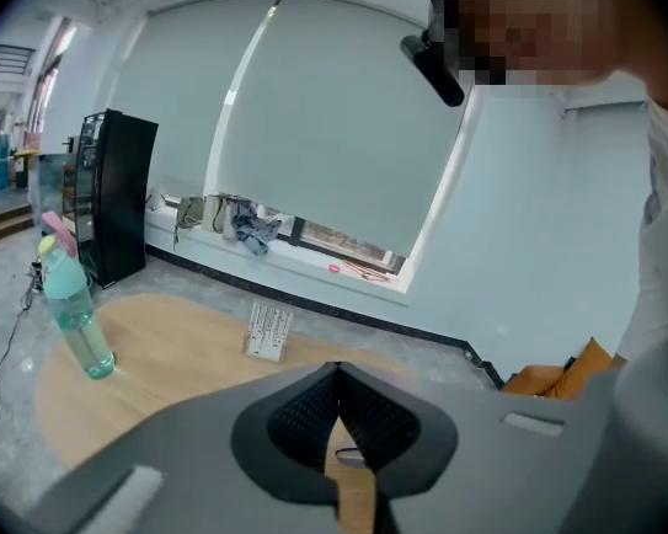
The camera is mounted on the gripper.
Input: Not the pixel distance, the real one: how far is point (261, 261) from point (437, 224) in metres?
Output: 1.30
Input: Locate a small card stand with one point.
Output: (267, 331)
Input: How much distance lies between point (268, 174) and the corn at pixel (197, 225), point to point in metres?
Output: Corn not visible
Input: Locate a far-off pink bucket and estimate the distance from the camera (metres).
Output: Not in this picture
